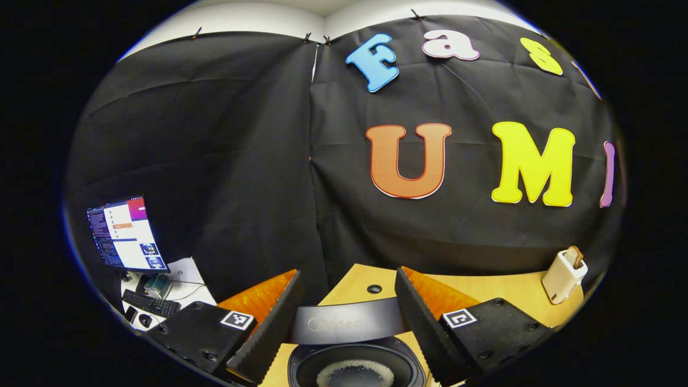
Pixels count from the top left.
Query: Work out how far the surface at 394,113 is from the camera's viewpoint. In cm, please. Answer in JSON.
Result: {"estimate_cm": 58.4}
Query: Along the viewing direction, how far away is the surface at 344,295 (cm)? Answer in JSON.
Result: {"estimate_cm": 53.2}
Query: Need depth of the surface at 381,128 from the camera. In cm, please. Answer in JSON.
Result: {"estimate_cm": 62.2}
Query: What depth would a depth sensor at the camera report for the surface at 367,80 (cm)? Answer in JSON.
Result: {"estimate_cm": 61.2}
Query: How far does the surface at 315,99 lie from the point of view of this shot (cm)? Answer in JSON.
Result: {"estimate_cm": 73.6}
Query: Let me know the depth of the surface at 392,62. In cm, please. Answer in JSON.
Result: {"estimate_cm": 52.4}
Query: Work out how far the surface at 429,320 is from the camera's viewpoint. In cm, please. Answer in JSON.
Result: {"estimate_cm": 6.4}
